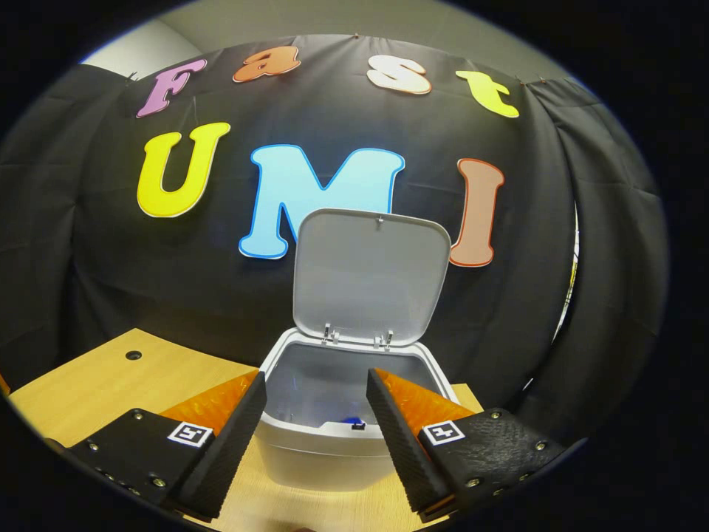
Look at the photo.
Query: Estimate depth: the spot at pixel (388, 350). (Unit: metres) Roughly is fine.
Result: 0.31 m
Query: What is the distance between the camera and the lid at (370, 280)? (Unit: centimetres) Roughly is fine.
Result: 29 cm
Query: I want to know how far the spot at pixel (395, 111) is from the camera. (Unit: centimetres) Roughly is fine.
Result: 45 cm
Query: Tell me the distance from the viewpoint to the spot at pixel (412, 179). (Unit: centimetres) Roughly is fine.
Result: 47 cm
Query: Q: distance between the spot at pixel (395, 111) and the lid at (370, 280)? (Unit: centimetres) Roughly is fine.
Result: 48 cm
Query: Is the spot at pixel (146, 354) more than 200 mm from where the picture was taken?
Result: yes
